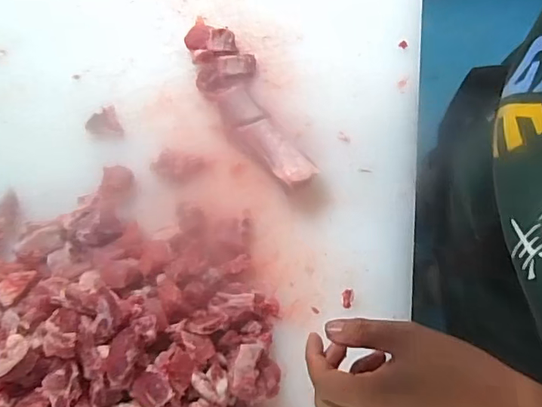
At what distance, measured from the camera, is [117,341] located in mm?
445

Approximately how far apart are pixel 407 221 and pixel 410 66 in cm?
18.3

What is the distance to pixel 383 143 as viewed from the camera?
0.522 m

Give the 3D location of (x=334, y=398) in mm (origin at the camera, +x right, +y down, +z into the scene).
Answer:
(47, 139, 366)

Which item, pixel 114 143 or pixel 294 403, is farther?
pixel 114 143

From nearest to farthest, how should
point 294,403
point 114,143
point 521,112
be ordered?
1. point 521,112
2. point 294,403
3. point 114,143

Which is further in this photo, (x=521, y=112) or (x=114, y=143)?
(x=114, y=143)

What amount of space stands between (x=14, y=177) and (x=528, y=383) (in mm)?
525

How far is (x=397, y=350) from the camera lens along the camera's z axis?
1.195 ft

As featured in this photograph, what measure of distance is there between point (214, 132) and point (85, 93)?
163mm

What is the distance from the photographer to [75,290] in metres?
0.463

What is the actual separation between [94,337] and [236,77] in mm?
298

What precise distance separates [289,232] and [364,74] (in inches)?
8.04

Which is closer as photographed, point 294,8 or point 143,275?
point 143,275

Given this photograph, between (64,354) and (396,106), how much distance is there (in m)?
0.406

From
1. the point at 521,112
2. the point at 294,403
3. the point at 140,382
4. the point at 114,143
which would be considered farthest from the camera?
the point at 114,143

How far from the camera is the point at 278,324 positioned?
496 millimetres

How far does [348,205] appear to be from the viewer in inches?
20.29

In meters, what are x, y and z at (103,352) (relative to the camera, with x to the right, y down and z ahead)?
(-0.146, 0.128, 0.449)

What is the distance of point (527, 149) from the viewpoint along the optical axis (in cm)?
25.5

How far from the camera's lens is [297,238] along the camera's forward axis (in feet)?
1.687

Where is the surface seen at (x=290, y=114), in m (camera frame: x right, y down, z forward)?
(0.022, -0.101, 0.535)

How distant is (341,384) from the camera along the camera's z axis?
0.365 metres
